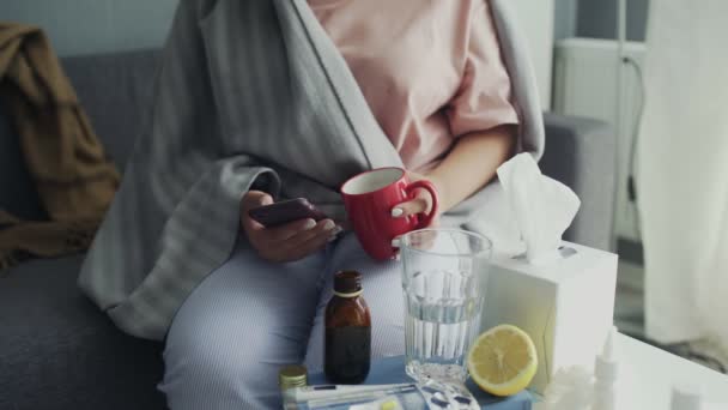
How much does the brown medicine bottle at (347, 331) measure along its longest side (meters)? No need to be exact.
The longest visible dimension of the brown medicine bottle at (347, 331) is 0.1 m.
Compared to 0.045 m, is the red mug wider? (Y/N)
Y.
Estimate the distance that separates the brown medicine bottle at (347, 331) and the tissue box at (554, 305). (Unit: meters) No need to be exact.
Measured point to point, the brown medicine bottle at (347, 331) and the tissue box at (554, 305) are 0.2 m apart.
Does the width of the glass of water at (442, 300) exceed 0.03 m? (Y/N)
Y.
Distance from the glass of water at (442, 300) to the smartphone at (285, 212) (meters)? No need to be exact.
The glass of water at (442, 300) lies at a distance from the smartphone at (285, 212) of about 0.2 m.
